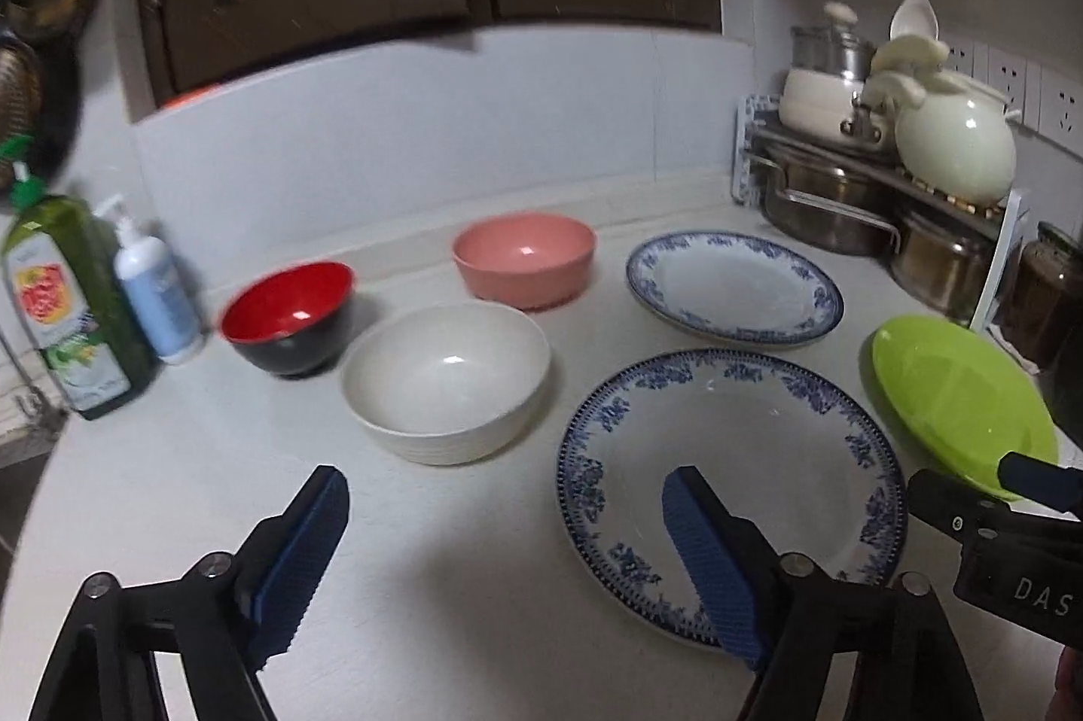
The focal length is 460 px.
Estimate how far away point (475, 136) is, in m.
0.448
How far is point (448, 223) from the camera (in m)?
0.479
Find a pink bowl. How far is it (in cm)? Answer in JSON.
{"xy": [546, 272], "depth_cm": 35.8}
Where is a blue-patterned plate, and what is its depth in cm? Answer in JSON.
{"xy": [788, 452], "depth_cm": 24.6}
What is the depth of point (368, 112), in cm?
39.8
